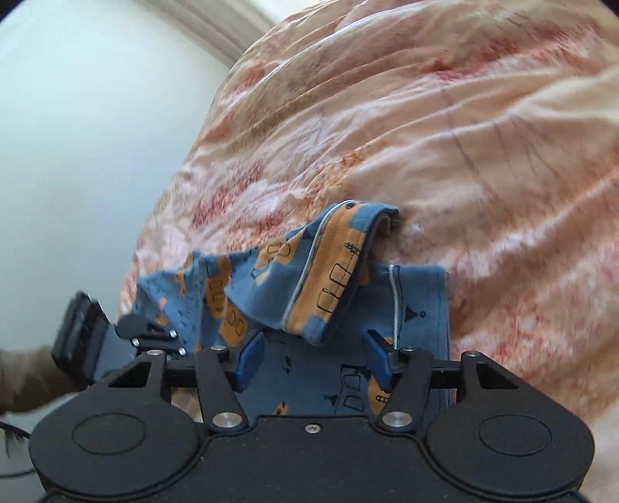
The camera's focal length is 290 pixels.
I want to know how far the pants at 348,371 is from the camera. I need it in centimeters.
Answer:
18.6 cm from the camera.
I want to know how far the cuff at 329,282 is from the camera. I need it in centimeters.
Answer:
18.0 cm from the camera.
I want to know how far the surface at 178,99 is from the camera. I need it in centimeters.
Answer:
180.4 cm from the camera.
